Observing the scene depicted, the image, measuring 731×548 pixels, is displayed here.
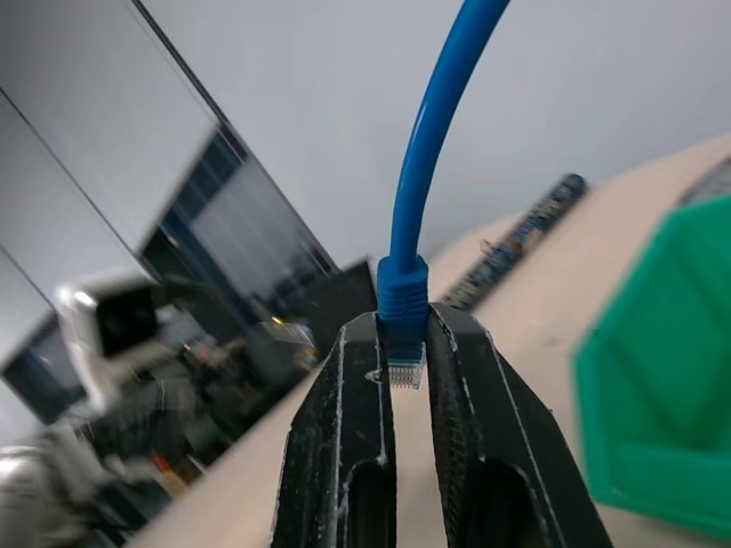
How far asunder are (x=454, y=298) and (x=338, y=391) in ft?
1.579

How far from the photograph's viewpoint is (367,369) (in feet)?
0.234

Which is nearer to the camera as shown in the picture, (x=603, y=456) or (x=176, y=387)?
(x=603, y=456)

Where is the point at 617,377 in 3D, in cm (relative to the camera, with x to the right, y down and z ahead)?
(11.3, 4.6, 19.6)

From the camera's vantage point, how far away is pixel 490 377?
2.70 inches

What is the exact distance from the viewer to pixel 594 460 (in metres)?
0.182

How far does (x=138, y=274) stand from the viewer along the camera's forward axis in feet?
0.841

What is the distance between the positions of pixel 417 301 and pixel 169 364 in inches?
7.92

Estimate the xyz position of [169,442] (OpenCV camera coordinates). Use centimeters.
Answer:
(-9.8, 8.8, 23.1)

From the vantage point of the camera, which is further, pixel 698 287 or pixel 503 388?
pixel 698 287

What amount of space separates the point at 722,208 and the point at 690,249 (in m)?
0.032

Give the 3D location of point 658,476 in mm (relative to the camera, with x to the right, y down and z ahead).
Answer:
(110, 75, 164)

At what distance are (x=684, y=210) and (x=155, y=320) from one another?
1.015ft

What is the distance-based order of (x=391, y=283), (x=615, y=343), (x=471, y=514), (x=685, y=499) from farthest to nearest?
1. (x=615, y=343)
2. (x=685, y=499)
3. (x=391, y=283)
4. (x=471, y=514)

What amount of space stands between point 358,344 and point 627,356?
0.578 feet

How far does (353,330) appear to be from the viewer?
85 millimetres

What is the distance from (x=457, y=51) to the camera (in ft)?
0.229

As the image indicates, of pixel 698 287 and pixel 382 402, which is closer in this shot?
pixel 382 402

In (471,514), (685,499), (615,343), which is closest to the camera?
(471,514)

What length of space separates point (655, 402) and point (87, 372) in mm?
283

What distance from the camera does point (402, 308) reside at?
3.58 inches

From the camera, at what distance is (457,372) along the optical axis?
0.227ft

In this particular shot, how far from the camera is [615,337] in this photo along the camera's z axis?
8.07 inches
